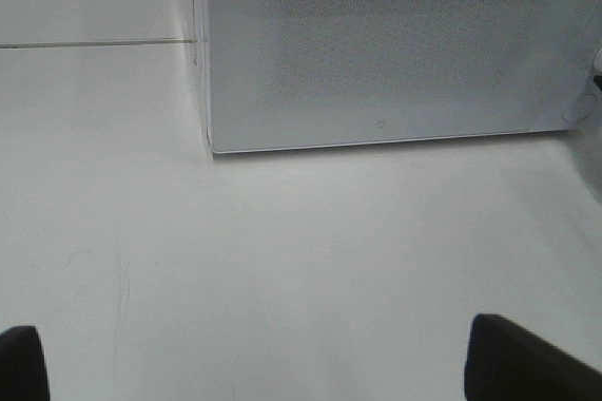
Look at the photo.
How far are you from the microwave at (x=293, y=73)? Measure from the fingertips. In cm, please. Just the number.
38.0

